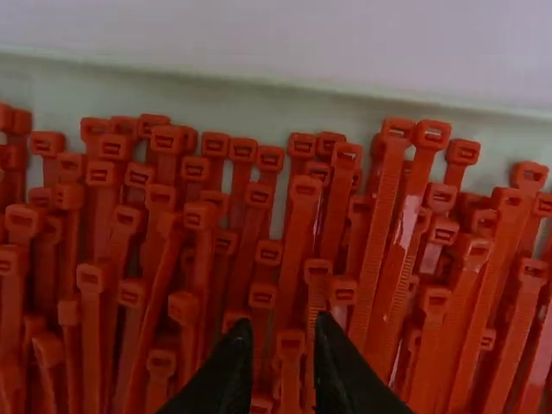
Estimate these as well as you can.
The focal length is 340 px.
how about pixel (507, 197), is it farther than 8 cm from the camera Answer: Yes
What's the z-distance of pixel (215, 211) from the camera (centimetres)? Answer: 10.6 cm
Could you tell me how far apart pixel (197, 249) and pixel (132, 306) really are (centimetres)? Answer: 2.7 cm
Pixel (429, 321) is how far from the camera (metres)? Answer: 0.108 m
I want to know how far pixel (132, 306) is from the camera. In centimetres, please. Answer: 10.5 cm
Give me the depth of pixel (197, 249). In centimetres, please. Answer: 10.7 cm
